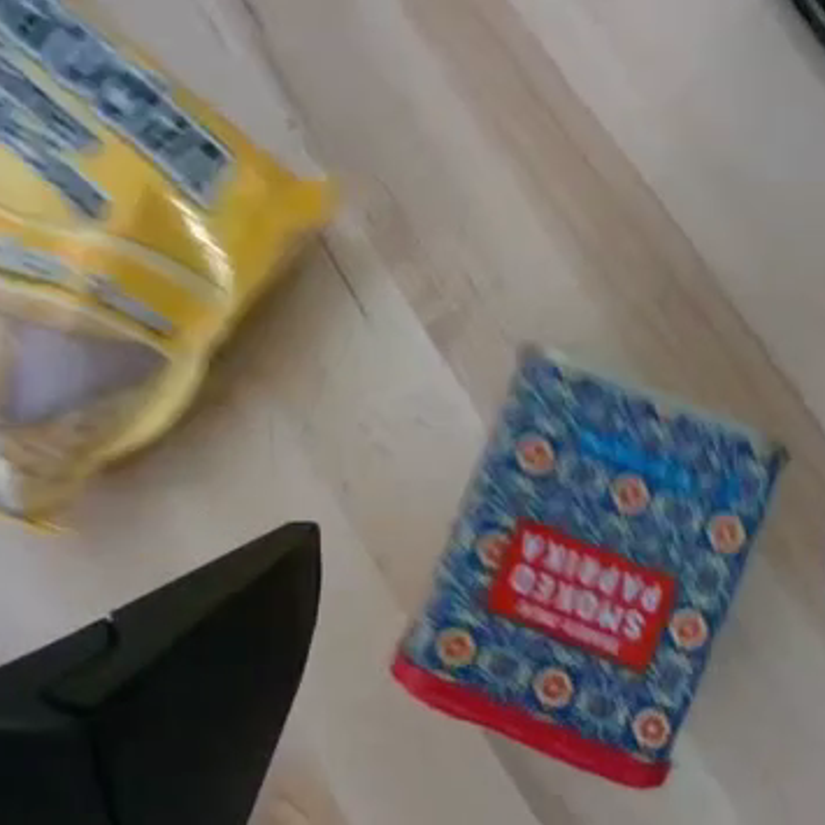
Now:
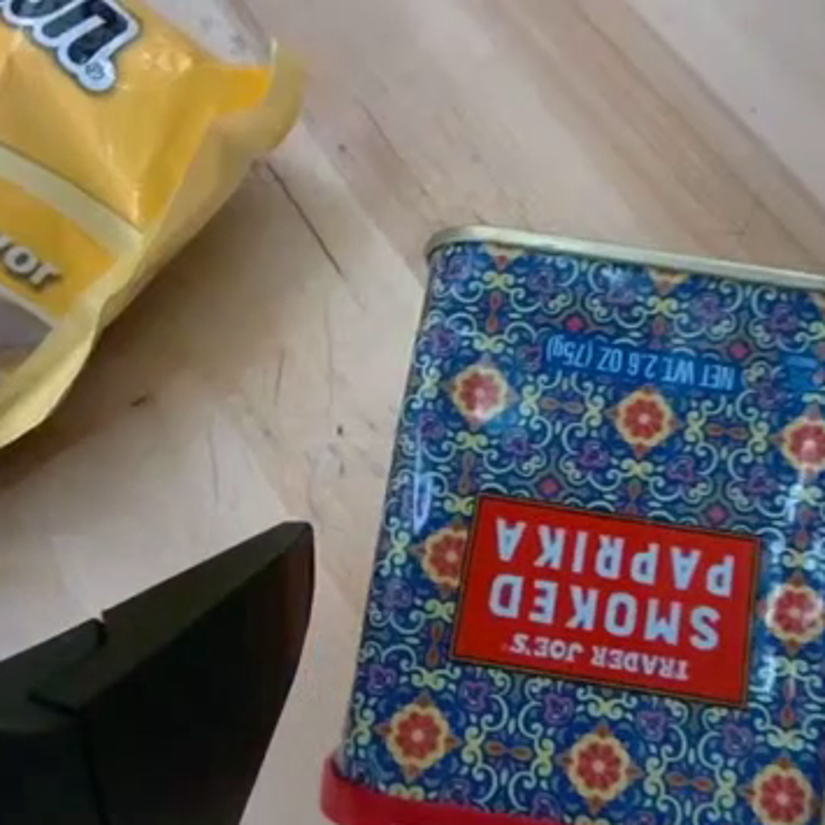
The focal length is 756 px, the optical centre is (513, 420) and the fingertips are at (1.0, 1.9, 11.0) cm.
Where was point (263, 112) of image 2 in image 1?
[315, 216]
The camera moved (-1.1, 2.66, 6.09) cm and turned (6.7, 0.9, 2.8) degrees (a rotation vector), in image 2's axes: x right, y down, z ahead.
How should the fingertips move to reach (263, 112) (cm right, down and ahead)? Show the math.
Same point in image 1: (315, 216)
Lens distortion: small
Corrected for the turn = (315, 216) rotated by (-6.7, -0.9, -2.8) degrees = (300, 318)
Parallax in y = 318 − 112 = 206 px
Pixels from centre = 318 − 420 = -102 px
Depth = (focal length × move down − pixels from centre × move ahead) ÷ parallax = (756 × 2.66 − (-102) × 6.09) ÷ 206 = (2010.96 − (-621.18)) ÷ 206 = 2632.14 ÷ 206 = 12.8 cm
Right of the camera = (x − centre x) × depth ÷ focal length = (263 − 513) × 12.8 ÷ 756 = -4.2 cm
Down from the camera = (y − centre y) × depth ÷ focal length = (112 − 420) × 12.8 ÷ 756 = -5.2 cm
Offset = (right, down, depth) − fingertips = (-4.2, -5.2, 12.8) − (1.0, 1.9, 11.0) = (-5.2, -7.1, 1.8) cm
If I closed now, would that point be between the fingertips? no
